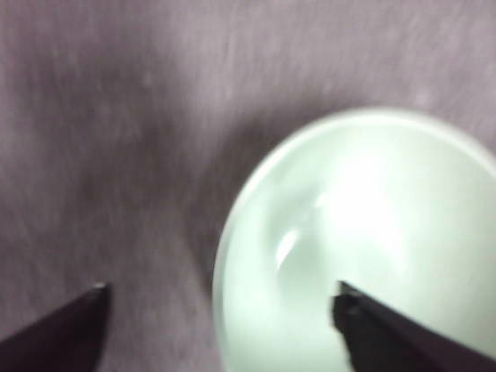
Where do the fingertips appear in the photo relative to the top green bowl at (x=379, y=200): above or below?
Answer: below
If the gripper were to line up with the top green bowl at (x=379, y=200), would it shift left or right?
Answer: right
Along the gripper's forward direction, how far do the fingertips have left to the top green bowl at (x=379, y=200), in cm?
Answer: ~6.4 centimeters
